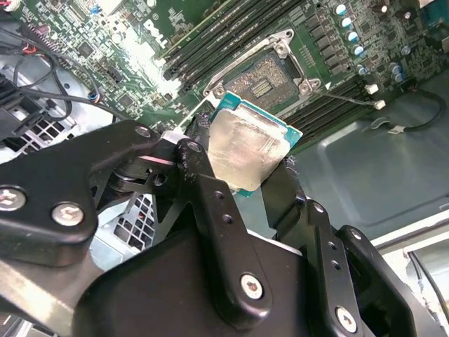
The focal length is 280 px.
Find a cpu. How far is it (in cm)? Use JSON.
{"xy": [245, 150], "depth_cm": 14.4}
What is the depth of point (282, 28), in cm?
24.8
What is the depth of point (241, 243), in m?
0.07
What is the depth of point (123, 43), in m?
0.26
